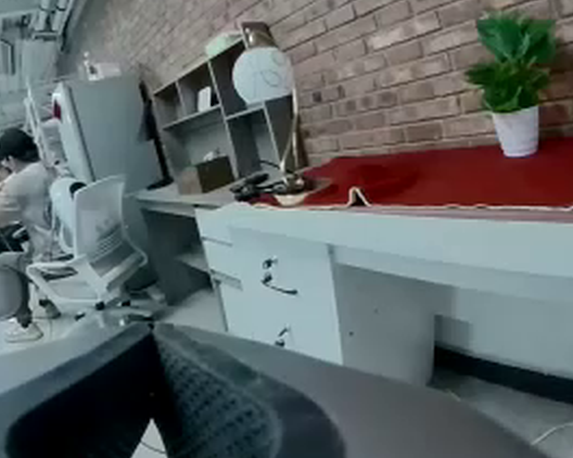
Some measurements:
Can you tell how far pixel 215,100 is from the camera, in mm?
about 1472 mm

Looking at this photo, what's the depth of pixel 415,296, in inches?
about 37.0 in

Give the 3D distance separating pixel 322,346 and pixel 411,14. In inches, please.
about 35.2 in

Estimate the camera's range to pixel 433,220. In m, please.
about 0.524 m

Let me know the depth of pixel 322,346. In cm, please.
about 77.7 cm

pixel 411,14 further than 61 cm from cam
yes

